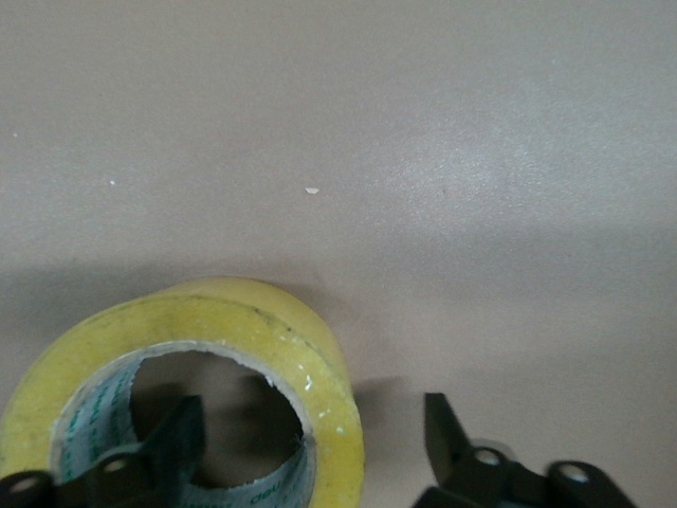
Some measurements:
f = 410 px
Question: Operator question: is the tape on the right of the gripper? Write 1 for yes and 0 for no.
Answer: 0

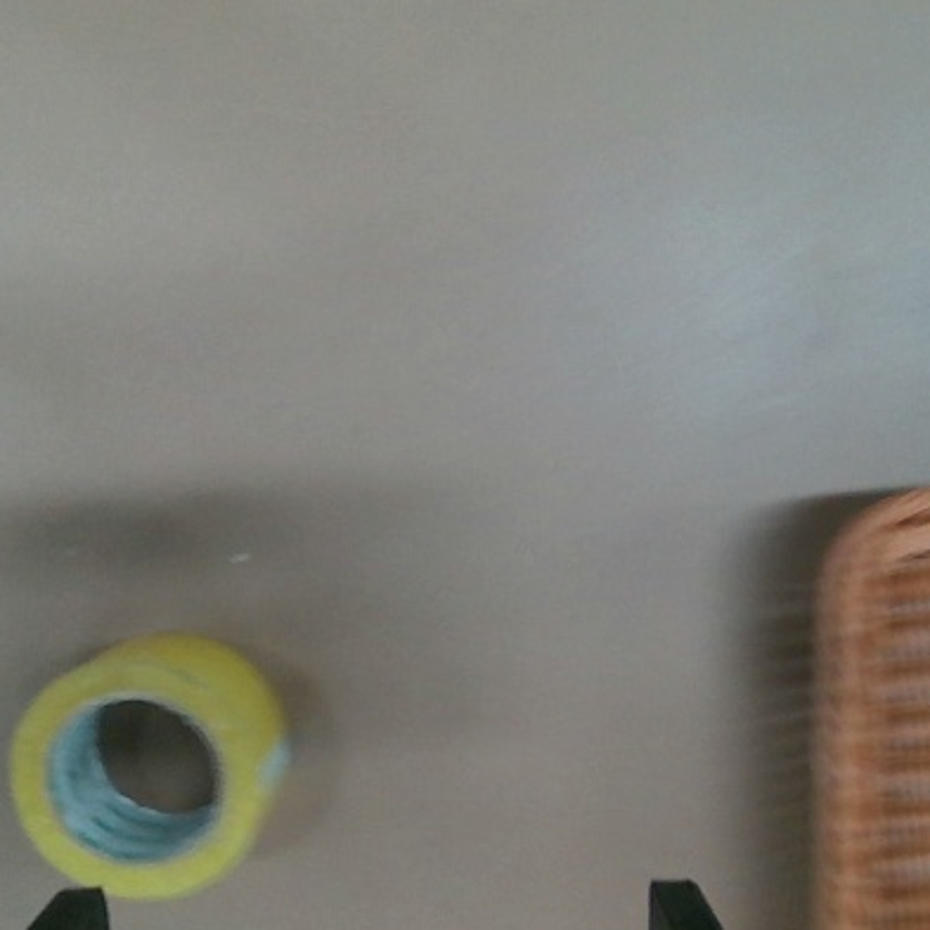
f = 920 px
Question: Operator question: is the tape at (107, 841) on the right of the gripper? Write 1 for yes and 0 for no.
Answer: 0

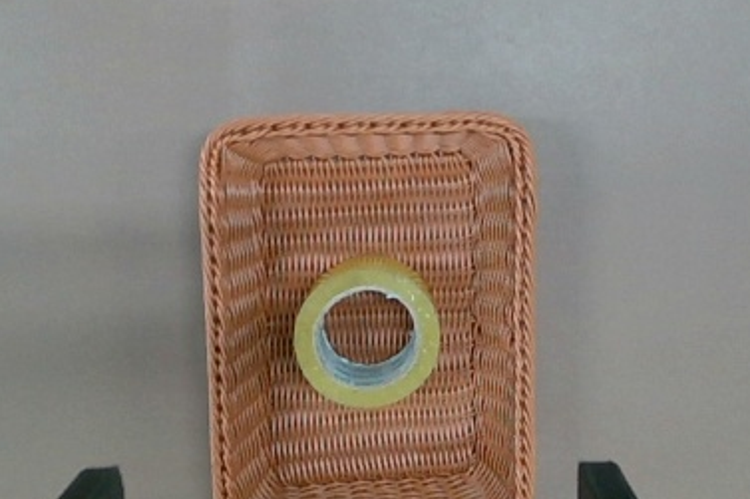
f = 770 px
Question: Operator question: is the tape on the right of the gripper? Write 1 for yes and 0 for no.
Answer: 0

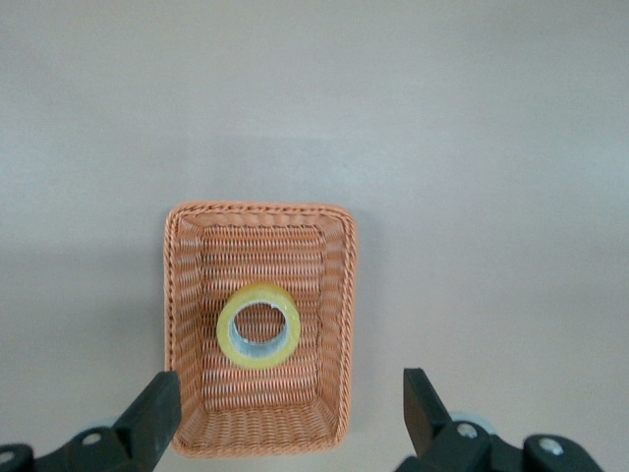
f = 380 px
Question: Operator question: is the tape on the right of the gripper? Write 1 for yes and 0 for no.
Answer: 0

